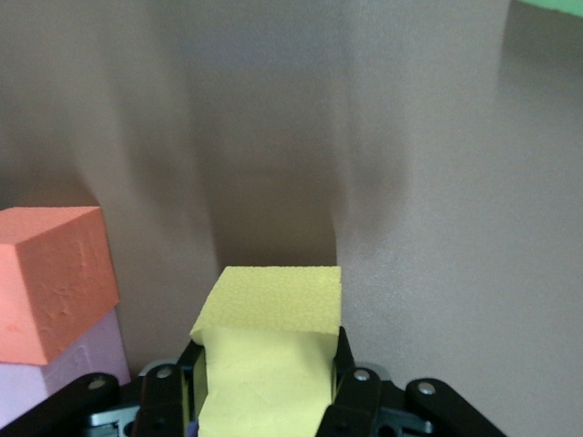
Operator: In the actual world, point <138, 38> is how far from the yellow block located at <271, 341>? Reply in plain English.
Robot: 6in
Operator: What distance separates point <326, 395> from the camera? Reply in plain English.
Robot: 5in, roughly.
Operator: Which has the larger distance to the camera, point <484, 156> or the yellow block located at <271, 341>? Reply in plain English.
Robot: Point <484, 156> is further.
Operator: Let me know the depth of point <138, 38>. Reply in plain English.
Robot: It's roughly 7in from the lens.
Operator: How much distance lies between point <168, 80> and point <296, 360>, point to point? Reply in plain English.
Robot: About 6in apart.
Operator: Where along the depth axis is point <493, 415>, counting from the camera? Reply in plain English.
Robot: 8in or so.
Operator: Report the depth value at point <296, 360>. Reply in plain English.
Robot: Depth: 5in.
Operator: If you measured straight from point <493, 415> to point <484, 156> with a ruler, what would you get? Reply in plain English.
Robot: Roughly 6in.
